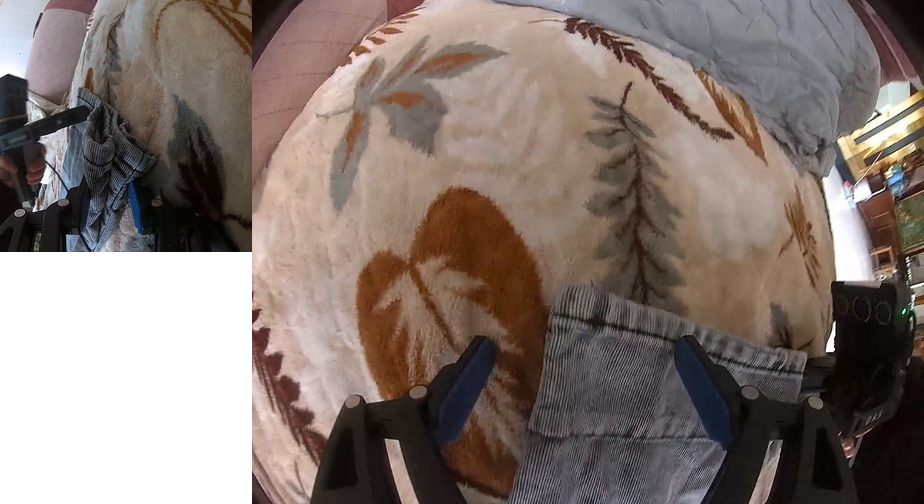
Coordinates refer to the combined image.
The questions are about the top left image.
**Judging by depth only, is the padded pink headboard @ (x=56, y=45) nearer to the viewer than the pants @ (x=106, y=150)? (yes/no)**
No

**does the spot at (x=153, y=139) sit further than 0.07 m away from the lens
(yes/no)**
Yes

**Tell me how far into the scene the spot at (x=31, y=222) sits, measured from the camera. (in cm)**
5.4 cm

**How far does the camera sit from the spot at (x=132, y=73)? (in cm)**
13.4 cm

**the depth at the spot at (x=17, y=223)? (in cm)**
4.6 cm

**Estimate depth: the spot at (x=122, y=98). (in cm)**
14.8 cm

